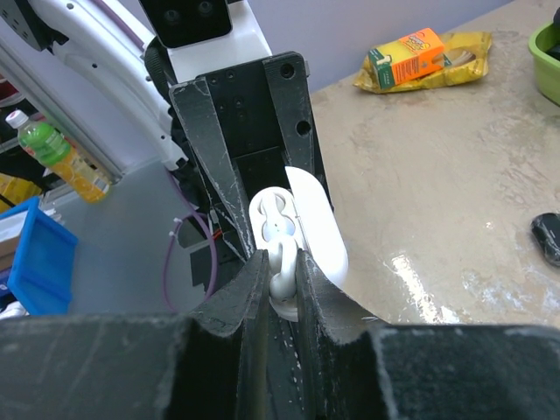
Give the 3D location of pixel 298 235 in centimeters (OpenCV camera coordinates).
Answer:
(0.5, 0.9, 15.1)

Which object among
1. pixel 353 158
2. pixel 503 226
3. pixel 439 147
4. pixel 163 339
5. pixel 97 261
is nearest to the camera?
pixel 163 339

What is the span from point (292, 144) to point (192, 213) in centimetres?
46.2

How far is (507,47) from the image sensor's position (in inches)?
24.79

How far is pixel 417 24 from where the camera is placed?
740mm

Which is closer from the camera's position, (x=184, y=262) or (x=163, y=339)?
(x=163, y=339)

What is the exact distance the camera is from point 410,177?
20.49 inches

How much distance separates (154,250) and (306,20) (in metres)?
0.532

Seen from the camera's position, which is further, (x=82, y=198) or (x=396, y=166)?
(x=82, y=198)

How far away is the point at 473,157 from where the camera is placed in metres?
0.505

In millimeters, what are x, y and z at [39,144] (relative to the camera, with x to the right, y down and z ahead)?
(-454, -130, 625)

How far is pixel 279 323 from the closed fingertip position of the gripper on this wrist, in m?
0.319

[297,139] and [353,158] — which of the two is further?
[353,158]

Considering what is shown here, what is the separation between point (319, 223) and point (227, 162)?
6.6 centimetres

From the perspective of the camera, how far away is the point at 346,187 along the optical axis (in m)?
0.551

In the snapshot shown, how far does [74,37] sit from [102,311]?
40.4 centimetres

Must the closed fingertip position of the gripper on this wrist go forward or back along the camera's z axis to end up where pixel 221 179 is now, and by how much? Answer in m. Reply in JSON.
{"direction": "forward", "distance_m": 0.029}

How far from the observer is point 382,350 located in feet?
0.105

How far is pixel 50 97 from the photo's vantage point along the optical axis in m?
0.654

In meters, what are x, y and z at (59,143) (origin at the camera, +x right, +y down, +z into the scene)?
(-0.434, -0.136, 0.648)

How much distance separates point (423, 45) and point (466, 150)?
0.723 ft

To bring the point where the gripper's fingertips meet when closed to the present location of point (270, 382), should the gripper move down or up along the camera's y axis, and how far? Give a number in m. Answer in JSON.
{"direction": "down", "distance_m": 0.178}

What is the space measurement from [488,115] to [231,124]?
50.5cm

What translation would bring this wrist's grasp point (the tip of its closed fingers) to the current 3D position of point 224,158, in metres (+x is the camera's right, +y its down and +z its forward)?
(-0.032, -0.048, 0.032)

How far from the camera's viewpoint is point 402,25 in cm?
73.5

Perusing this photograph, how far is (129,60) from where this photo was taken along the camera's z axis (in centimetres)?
33.3

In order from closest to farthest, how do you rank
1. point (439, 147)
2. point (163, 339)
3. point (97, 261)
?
point (163, 339), point (439, 147), point (97, 261)
